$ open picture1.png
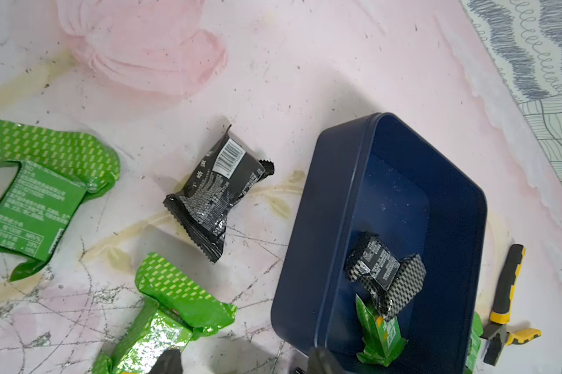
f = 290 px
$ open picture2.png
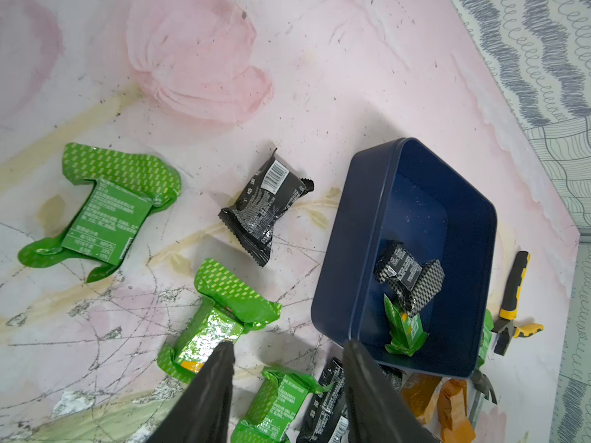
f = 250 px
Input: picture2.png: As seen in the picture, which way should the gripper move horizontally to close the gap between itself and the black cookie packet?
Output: Right.
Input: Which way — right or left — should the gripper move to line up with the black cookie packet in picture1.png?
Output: Right.
